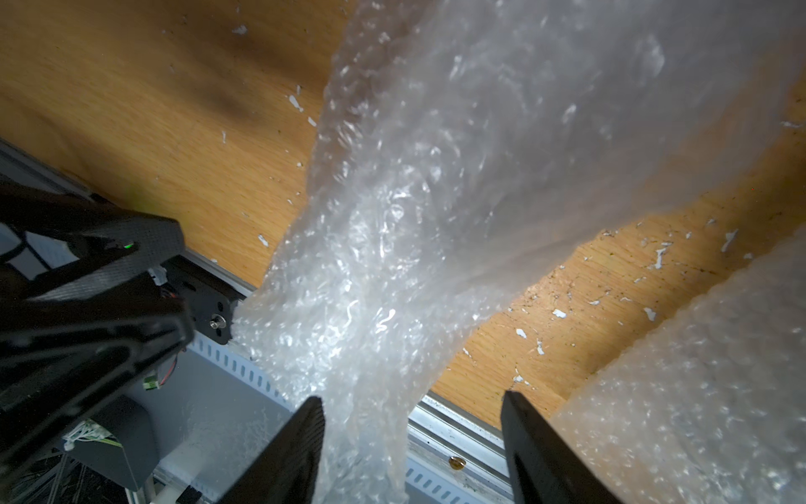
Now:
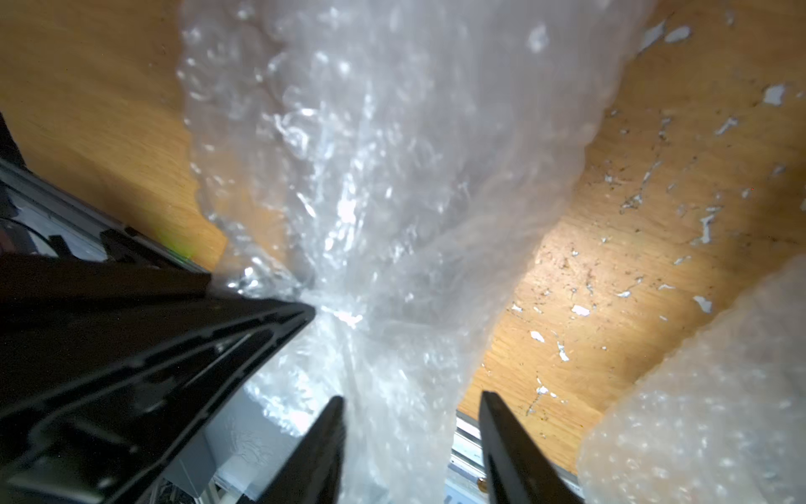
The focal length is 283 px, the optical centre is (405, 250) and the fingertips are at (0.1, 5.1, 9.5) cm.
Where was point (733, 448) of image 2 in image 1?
[668, 418]
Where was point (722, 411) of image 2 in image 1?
[662, 391]
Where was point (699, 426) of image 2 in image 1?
[645, 403]
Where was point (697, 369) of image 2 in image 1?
[646, 362]
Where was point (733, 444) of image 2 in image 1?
[667, 415]
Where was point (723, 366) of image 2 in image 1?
[665, 359]
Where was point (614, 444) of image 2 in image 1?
[578, 420]
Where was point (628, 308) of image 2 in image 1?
[596, 313]
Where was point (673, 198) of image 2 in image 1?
[639, 232]
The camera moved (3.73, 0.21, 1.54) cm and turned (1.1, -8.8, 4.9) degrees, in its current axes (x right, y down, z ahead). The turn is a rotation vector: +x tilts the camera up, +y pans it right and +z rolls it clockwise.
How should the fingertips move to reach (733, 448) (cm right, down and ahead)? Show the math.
Same point in image 1: (668, 418)
Lens distortion: small
Corrected for the turn = (668, 418) rotated by (-1.1, 8.8, -4.9) degrees = (786, 428)
Parallax in x = 786 - 733 = 53 px
Pixels from centre = 786 - 405 = 381 px
Depth = (focal length * move right - pixels from centre * move ahead) / parallax = (283 * 3.73 - 381 * 1.54) / 53 = (1055.59 - 586.74) / 53 = 468.85 / 53 = 8.8 cm
Right of the camera ~ 10.3 cm
Down from the camera ~ 5.8 cm
Offset = (right, down, depth) - fingertips = (10.3, 5.8, 8.8) - (0.1, 5.1, 9.5) = (10.2, 0.7, -0.7) cm
If I closed now, would that point be between the fingertips? no
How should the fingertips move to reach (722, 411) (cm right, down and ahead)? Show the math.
Same point in image 1: (662, 391)
Lens distortion: small
Corrected for the turn = (662, 391) rotated by (-1.1, 8.8, -4.9) degrees = (773, 395)
Parallax in x = 773 - 722 = 51 px
Pixels from centre = 773 - 405 = 368 px
Depth = (focal length * move right - pixels from centre * move ahead) / parallax = (283 * 3.73 - 368 * 1.54) / 51 = (1055.59 - 566.72) / 51 = 488.87 / 51 = 9.6 cm
Right of the camera ~ 10.8 cm
Down from the camera ~ 5.2 cm
Offset = (right, down, depth) - fingertips = (10.8, 5.2, 9.6) - (0.1, 5.1, 9.5) = (10.7, 0.1, 0.1) cm
If I closed now, would that point be between the fingertips? no
